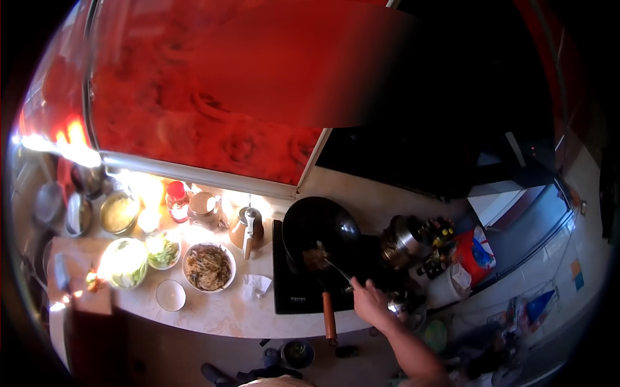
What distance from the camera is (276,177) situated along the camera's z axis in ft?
0.98

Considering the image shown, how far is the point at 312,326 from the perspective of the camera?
615mm

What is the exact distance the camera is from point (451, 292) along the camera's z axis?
67.7 centimetres

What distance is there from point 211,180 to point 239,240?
0.47m

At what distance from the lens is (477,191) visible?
0.65 m

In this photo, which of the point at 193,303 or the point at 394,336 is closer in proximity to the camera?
the point at 394,336

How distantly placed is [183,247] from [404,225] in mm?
867

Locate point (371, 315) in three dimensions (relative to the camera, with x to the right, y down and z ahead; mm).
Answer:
(131, 277, 374)

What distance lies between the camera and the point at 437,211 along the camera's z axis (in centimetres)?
102.0

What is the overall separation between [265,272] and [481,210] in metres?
0.92

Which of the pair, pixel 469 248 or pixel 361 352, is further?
pixel 361 352

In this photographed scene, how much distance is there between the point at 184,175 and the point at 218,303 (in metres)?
0.52

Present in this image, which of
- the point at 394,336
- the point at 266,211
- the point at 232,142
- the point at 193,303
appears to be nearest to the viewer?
the point at 232,142

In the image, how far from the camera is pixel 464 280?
0.65 m

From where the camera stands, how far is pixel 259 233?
715 mm

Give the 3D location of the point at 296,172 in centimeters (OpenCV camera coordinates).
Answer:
(-2.6, -3.1, 29.8)

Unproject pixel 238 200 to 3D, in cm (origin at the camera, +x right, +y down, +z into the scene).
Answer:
(-34.8, 3.5, 87.0)

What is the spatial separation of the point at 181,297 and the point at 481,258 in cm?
134.7

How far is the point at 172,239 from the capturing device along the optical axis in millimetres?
615

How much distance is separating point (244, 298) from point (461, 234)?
107.1 cm

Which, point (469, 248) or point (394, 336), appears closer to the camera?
point (394, 336)

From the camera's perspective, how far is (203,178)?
0.29 meters

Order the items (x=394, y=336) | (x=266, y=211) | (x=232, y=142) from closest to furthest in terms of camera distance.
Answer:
(x=232, y=142), (x=394, y=336), (x=266, y=211)
